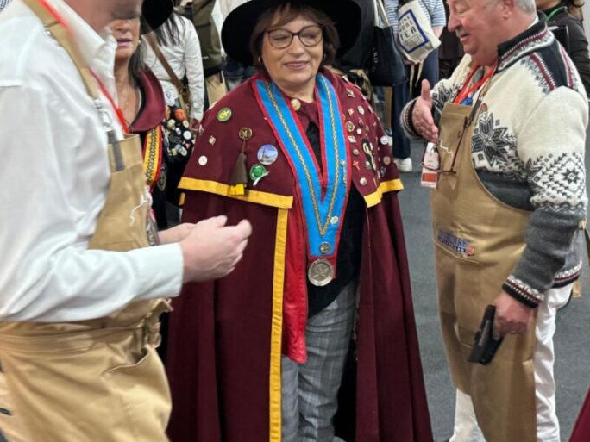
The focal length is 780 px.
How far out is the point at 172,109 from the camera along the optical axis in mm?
2487

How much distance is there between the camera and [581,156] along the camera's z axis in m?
1.93

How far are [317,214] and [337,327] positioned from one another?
351 millimetres

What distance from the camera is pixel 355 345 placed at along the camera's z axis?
226cm

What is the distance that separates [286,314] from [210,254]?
0.81m

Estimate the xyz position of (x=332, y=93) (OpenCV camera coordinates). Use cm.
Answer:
(10, -35, 214)

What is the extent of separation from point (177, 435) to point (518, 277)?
3.42 ft

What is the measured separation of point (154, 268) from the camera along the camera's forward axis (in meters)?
1.25

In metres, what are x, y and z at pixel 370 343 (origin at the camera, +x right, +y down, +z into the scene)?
(0.21, 0.34, 2.20)

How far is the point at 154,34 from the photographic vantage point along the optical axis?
11.8 feet

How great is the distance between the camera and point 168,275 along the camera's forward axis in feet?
4.16

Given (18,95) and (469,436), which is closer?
(18,95)

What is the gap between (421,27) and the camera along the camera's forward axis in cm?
338

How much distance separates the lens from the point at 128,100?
2250mm

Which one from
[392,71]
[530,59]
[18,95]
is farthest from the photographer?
[392,71]

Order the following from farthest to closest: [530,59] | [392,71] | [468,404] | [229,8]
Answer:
[229,8], [392,71], [468,404], [530,59]

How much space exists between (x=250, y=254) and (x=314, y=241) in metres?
0.17

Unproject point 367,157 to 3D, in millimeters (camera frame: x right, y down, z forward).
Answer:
(195, -174, 2126)

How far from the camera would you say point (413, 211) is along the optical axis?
5.24m

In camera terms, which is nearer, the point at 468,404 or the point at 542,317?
the point at 542,317

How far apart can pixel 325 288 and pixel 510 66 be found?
76 cm

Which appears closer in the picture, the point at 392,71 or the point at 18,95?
the point at 18,95

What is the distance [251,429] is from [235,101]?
890 millimetres
